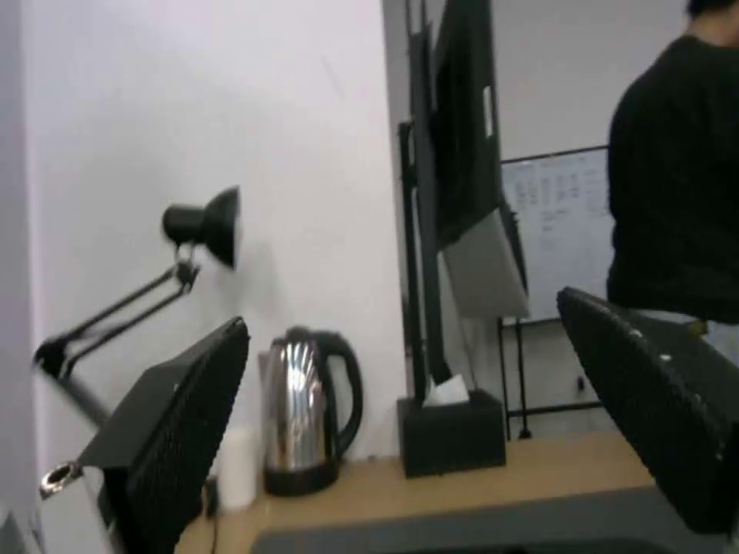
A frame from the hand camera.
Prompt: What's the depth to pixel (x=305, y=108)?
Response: It's about 86 centimeters away.

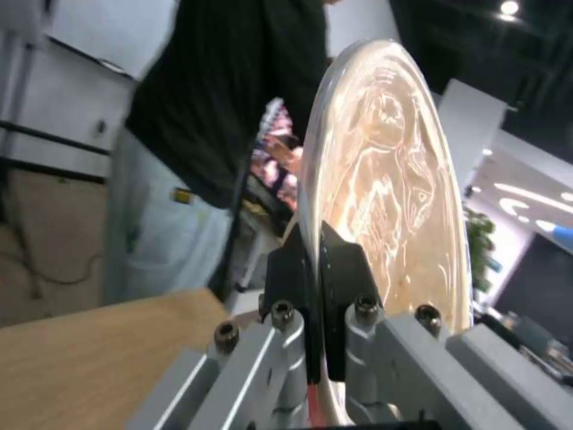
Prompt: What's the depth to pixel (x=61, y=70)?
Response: It's about 213 centimeters away.

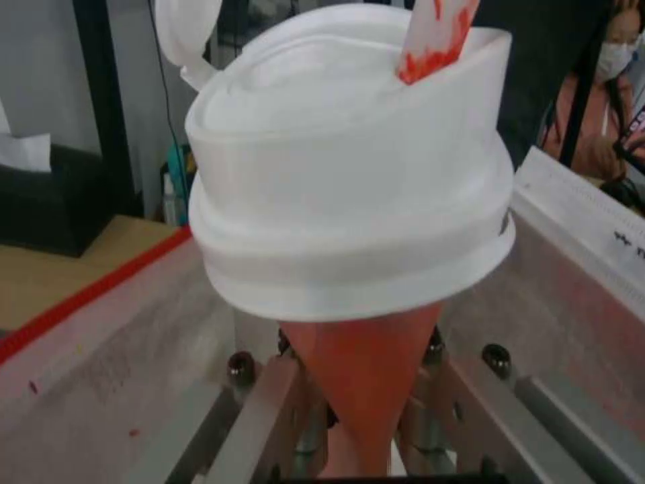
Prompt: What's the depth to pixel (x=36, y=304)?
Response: It's about 51 centimeters away.

